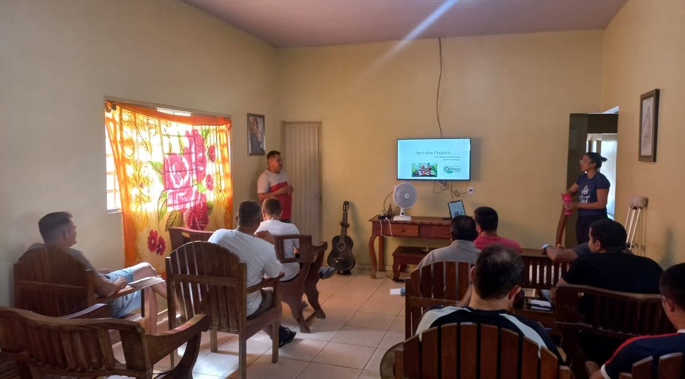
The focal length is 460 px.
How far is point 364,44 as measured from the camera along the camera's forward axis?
5941 mm

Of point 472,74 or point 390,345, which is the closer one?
point 390,345

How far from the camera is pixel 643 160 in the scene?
3.58 meters

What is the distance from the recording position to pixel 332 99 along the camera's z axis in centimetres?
610

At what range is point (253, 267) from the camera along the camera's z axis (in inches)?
118

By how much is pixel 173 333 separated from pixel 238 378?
1257 mm

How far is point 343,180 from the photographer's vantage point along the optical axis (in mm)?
6164

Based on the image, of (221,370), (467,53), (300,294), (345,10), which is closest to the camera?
(221,370)

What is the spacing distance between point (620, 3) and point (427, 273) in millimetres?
3508

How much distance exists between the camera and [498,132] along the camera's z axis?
18.2 feet

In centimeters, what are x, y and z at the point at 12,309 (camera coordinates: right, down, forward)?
(-127, 46, 176)

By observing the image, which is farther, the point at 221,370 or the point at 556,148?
the point at 556,148

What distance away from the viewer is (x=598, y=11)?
4.55 metres

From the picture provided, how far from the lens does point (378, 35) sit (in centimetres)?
558

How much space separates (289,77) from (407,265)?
297 centimetres

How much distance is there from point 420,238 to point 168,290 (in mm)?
3577

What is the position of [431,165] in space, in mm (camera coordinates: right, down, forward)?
(1104, -299, 5715)

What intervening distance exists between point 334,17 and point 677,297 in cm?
411

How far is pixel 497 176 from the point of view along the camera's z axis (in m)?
5.59

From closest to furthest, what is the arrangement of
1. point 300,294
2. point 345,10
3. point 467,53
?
point 300,294 < point 345,10 < point 467,53

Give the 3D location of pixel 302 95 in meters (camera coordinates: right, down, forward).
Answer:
(-0.54, -1.27, 6.21)

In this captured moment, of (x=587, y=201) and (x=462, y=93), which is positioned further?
(x=462, y=93)

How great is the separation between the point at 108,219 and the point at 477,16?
3994 mm
